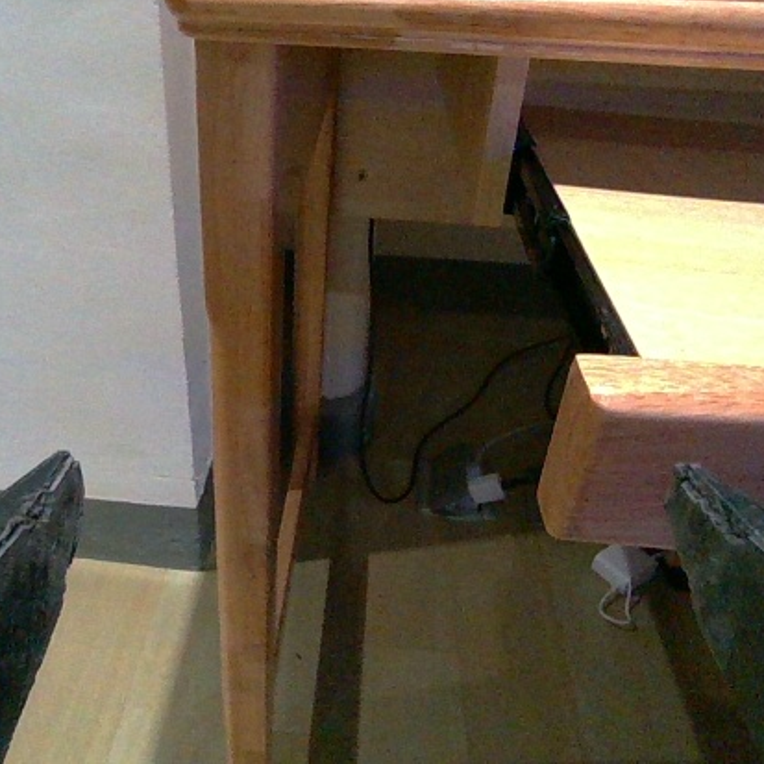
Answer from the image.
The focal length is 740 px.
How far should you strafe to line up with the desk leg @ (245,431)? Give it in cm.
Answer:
left by 4.5cm
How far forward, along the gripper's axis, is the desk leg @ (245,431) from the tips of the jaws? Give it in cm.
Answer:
26.8cm
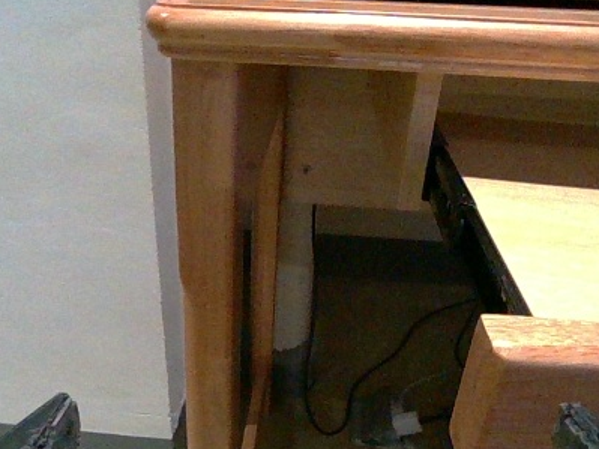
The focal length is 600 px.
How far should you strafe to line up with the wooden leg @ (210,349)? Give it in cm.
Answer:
left by 4.4cm
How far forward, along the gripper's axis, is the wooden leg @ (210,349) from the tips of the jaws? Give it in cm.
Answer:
26.6cm
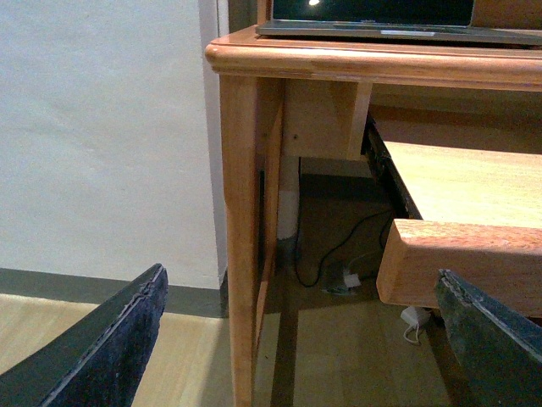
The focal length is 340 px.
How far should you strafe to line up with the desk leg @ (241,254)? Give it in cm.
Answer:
left by 4.5cm
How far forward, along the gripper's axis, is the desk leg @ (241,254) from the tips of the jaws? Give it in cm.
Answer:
26.7cm
